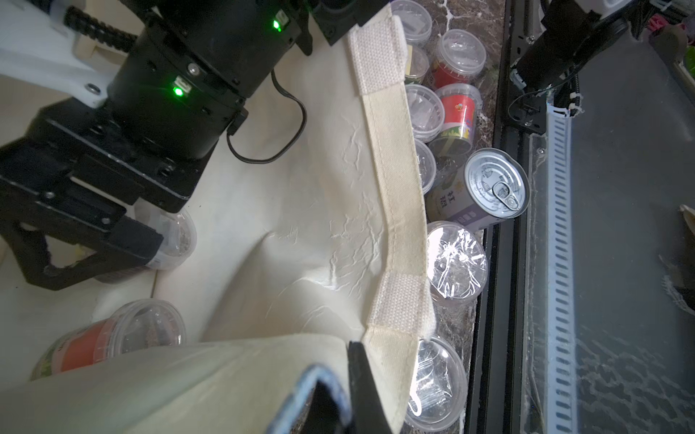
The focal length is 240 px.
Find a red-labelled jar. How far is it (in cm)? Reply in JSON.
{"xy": [459, 59], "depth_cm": 32.9}
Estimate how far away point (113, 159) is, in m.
0.116
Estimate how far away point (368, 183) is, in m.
0.179
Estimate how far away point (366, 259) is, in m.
0.179
